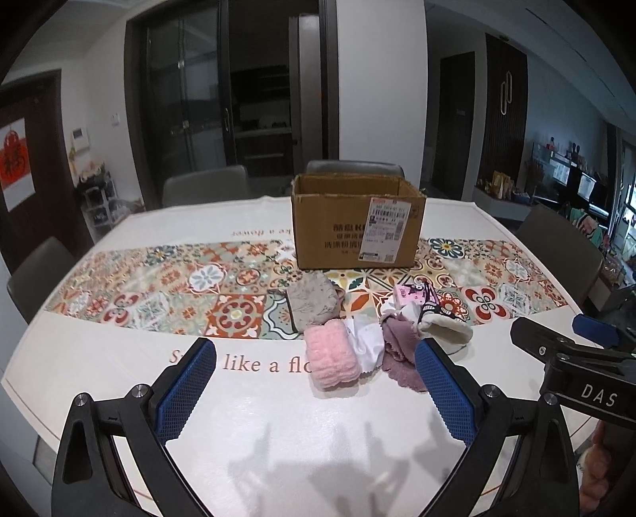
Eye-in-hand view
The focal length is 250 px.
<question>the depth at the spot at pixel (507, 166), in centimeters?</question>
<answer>It's about 200.0 cm away.</answer>
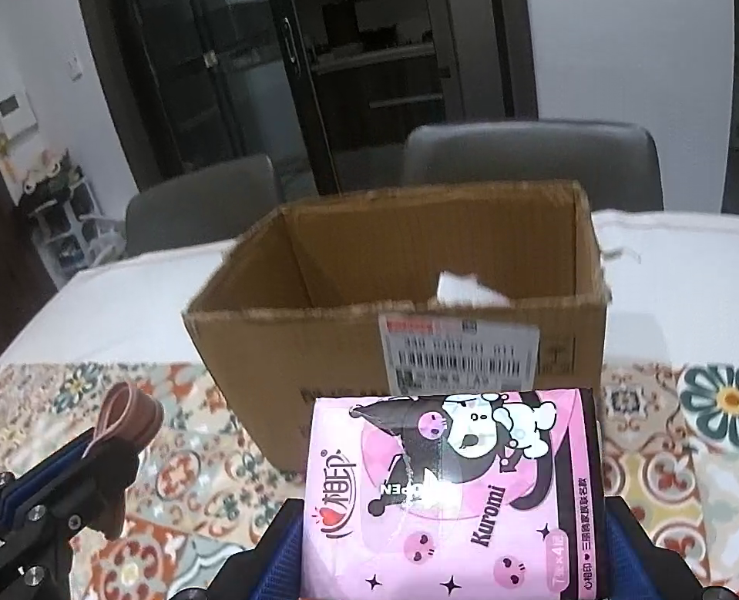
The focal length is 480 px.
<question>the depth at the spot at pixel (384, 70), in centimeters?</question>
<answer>It's about 309.1 cm away.</answer>
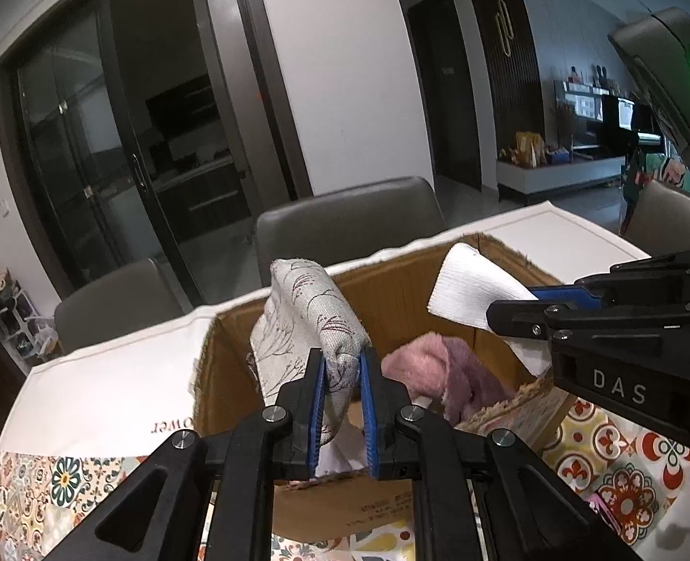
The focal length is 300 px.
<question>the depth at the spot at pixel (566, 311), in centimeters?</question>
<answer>It's about 9.0 cm away.</answer>
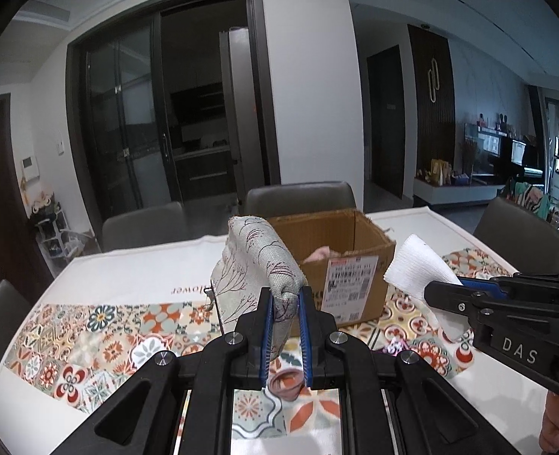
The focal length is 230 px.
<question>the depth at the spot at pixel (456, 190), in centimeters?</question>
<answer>It's about 201.6 cm away.</answer>
